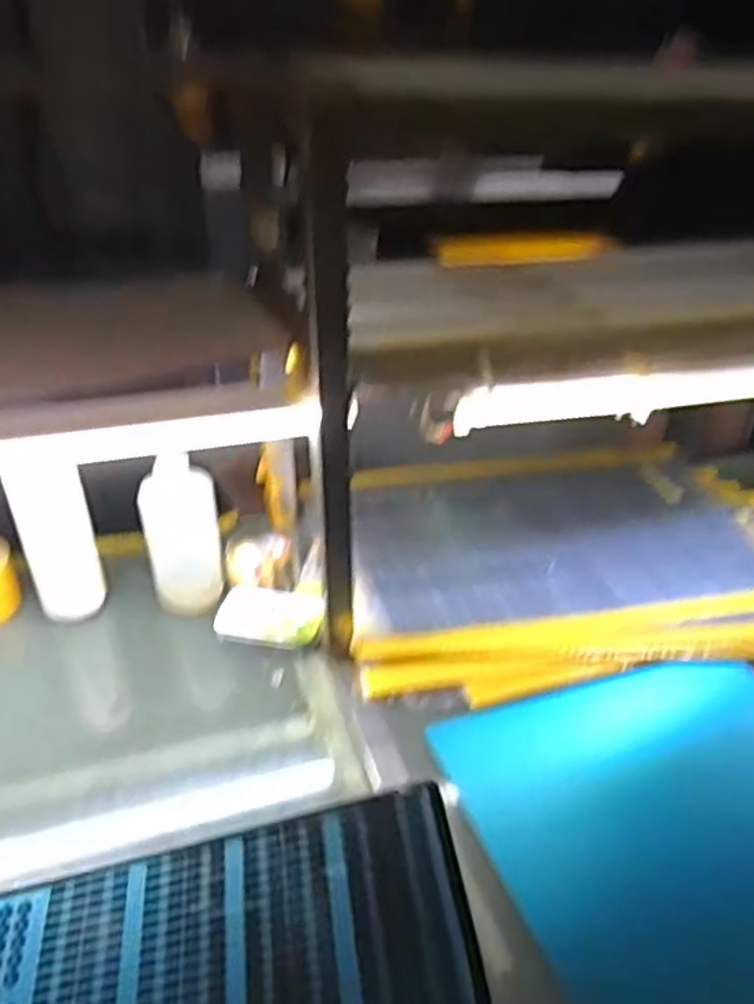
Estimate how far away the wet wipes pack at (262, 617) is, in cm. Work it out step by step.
Opposite edges: (215, 614), (324, 622)
Physical size ≈ 11.9 cm
Size in the image = √((324 − 215)² + (622 − 614)²) = 109 px
Focal length ≈ 820 px
Depth = focal length × physical size / size in the image = 820 × 11.9 / 109 = 89.5 cm
